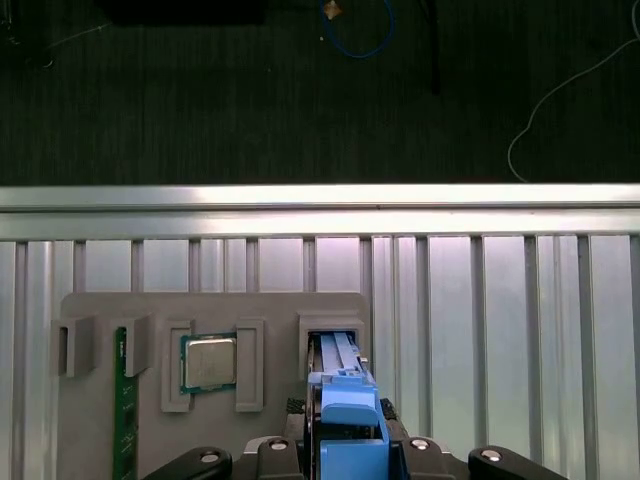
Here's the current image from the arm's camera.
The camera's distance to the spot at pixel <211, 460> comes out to 9.7 cm.
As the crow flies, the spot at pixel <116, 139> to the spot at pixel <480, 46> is 106.2 cm.
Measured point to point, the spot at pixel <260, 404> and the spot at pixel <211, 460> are 16.5 cm apart.
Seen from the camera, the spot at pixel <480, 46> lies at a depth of 113.6 cm.
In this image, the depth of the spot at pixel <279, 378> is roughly 26.3 cm.
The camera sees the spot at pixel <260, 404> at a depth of 25.5 cm.
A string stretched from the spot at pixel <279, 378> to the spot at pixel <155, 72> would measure 108.3 cm.
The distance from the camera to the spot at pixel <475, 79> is 112.8 cm.
